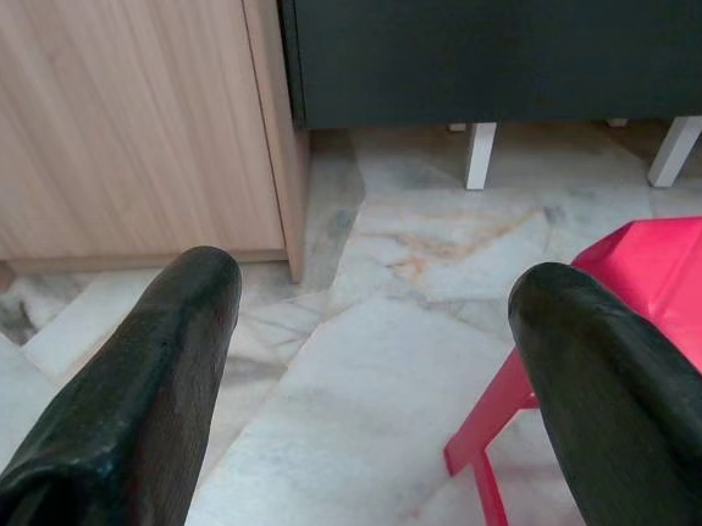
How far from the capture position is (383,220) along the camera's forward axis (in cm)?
102.9

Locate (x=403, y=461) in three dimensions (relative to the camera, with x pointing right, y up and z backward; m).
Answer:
(0.071, -0.273, -0.676)

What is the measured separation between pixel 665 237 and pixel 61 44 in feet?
2.17

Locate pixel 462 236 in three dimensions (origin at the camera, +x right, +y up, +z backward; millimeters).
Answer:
(220, 54, -989)

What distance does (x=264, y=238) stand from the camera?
2.699ft

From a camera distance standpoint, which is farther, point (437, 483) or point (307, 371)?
point (307, 371)

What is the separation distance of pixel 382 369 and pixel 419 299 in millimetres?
157

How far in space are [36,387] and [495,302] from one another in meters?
0.77

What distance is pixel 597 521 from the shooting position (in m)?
0.08

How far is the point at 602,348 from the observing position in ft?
0.24

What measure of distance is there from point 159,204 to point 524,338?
753 mm

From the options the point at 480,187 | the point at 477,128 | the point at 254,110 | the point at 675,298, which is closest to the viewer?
the point at 675,298

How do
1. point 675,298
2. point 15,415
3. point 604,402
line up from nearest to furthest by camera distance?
point 604,402, point 675,298, point 15,415

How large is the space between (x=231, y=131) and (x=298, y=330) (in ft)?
1.13

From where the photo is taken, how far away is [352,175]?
1.14 meters

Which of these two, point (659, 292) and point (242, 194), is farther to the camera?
point (242, 194)

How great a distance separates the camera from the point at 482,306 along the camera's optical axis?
85.9 cm

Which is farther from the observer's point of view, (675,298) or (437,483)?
(437,483)

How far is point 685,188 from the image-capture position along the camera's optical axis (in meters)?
1.06

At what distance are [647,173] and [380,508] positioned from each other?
3.071 feet

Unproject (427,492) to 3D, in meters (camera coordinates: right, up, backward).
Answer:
(0.101, -0.302, -0.647)

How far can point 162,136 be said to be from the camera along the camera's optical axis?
678mm

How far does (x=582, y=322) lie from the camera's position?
80 millimetres
